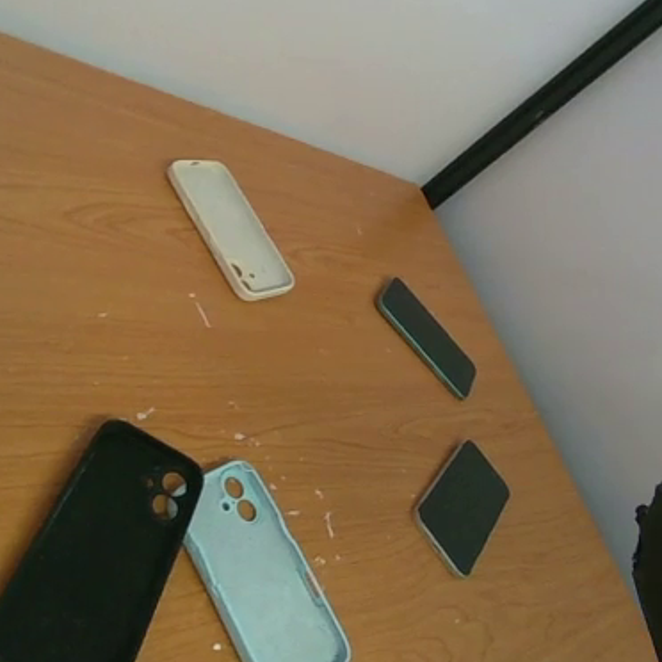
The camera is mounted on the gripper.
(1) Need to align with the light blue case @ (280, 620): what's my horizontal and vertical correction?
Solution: 1.7 cm left, then 31.7 cm down
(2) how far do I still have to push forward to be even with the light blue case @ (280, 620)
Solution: 23.7 cm
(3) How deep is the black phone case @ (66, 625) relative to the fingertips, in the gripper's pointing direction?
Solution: 17.1 cm
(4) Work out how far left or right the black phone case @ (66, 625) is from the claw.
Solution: 12.3 cm left
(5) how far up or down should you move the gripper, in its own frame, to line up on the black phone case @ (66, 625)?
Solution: 24.1 cm down
